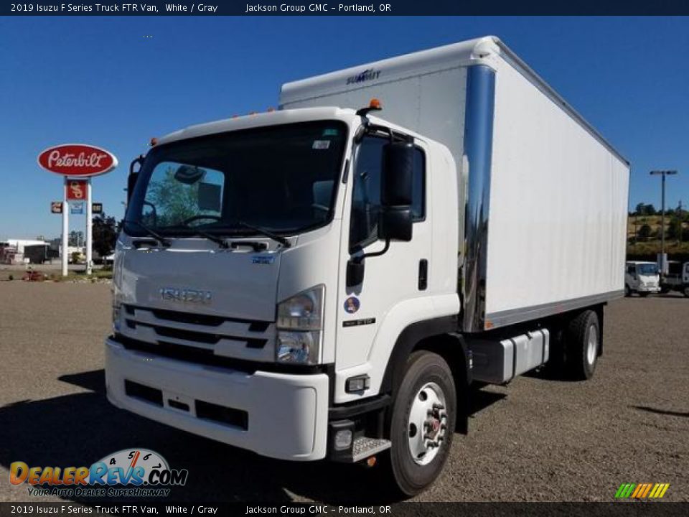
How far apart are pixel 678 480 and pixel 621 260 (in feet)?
19.5

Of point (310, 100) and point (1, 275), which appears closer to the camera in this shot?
point (310, 100)

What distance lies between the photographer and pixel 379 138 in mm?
3482

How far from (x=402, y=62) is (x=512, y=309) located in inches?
97.8

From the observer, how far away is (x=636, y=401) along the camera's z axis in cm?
648

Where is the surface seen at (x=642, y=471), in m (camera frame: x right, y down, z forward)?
(2.40, 1.71, 4.31)

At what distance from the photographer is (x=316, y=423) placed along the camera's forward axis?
2979 millimetres

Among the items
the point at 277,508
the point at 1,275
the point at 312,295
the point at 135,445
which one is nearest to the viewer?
the point at 312,295

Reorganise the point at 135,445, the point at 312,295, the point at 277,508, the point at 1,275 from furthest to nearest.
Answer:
the point at 1,275 → the point at 135,445 → the point at 277,508 → the point at 312,295

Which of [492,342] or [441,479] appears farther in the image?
[492,342]

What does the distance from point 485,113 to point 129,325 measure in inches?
126

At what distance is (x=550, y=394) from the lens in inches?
265

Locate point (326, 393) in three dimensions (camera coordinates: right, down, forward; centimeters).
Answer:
(-10, 76, 301)

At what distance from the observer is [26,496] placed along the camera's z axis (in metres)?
3.65

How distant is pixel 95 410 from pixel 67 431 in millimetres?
687

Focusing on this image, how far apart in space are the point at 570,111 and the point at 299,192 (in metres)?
4.31

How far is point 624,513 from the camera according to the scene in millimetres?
3605

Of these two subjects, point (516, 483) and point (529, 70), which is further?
point (529, 70)

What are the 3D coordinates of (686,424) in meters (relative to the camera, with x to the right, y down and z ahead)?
(3.56, 1.72, 5.57)

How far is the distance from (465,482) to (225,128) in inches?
124

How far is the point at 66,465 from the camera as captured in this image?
4.15 meters

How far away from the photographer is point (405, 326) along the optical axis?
11.7ft

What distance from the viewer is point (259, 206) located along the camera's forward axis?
3469 mm
